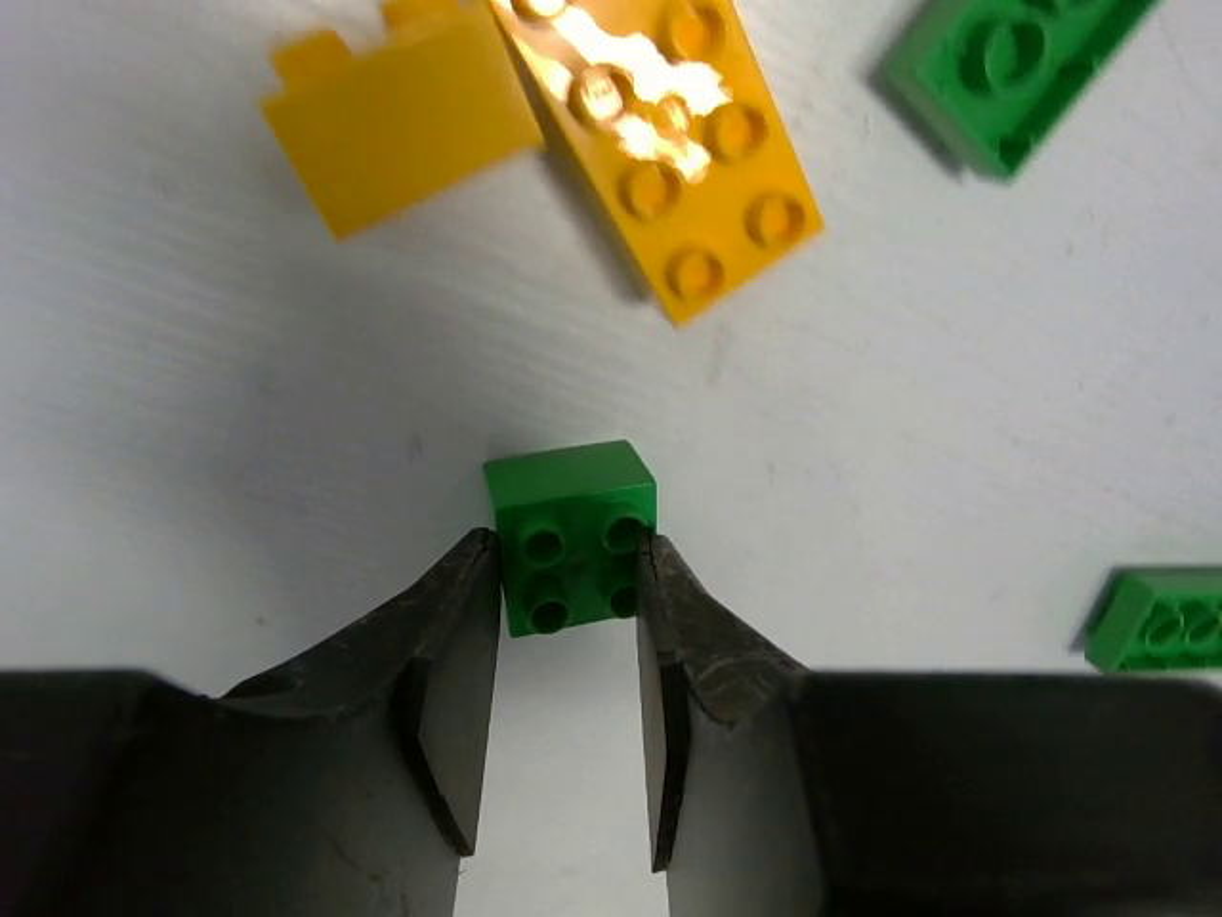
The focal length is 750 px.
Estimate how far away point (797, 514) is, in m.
0.18
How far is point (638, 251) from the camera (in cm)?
12.3
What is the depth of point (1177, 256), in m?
0.17
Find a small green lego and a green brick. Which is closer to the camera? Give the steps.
Small green lego: at (1159, 621), depth ~ 21.9 cm
Green brick: at (575, 511), depth ~ 14.2 cm
Compare the depths: 14.2 < 21.9
Closer to the camera: green brick
